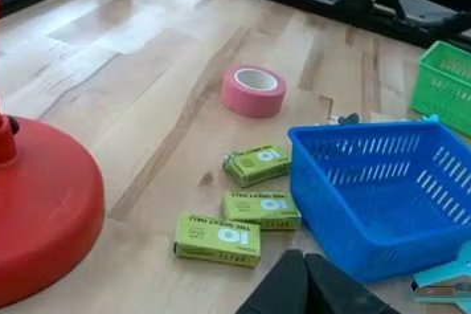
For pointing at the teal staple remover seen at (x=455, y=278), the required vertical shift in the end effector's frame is down.
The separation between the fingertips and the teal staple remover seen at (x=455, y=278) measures 24.4 centimeters.
